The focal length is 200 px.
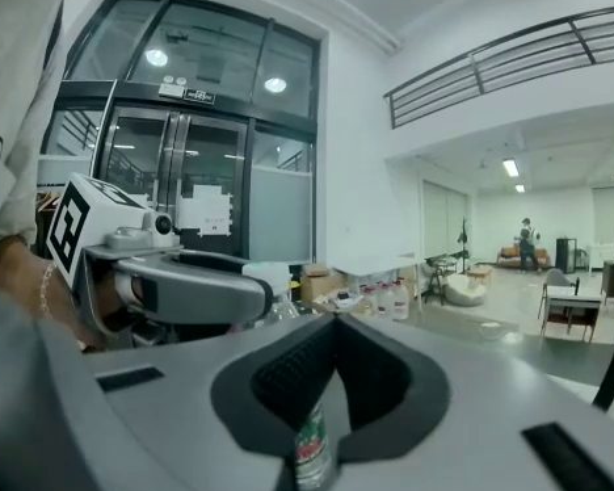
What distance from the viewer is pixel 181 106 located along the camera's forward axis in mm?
1746

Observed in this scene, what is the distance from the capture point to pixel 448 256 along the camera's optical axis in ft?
14.521

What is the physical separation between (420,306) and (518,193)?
17.606 feet

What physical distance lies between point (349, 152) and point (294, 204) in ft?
3.545

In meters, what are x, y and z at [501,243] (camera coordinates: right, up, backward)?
(6.155, -0.166, -4.524)

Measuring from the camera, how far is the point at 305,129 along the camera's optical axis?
8.021 ft

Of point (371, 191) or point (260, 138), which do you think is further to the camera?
point (371, 191)

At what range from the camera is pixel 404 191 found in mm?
3237

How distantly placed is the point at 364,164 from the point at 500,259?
5.956 m

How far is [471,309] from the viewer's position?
8.917ft

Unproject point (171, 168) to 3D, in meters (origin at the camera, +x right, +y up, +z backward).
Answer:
(-1.481, 0.761, -1.857)

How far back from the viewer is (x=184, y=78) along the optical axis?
168.0cm

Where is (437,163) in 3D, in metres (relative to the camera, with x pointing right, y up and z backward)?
(2.823, 1.748, -3.461)

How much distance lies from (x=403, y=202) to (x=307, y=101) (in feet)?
7.859

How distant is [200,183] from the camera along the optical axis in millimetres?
2033

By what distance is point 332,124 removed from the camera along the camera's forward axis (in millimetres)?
2380

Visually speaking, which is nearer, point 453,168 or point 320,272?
point 320,272

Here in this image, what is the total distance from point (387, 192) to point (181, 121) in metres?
3.063

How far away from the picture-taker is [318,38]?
2333 mm

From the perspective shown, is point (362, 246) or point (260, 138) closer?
point (260, 138)

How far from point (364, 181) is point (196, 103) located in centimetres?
242.9
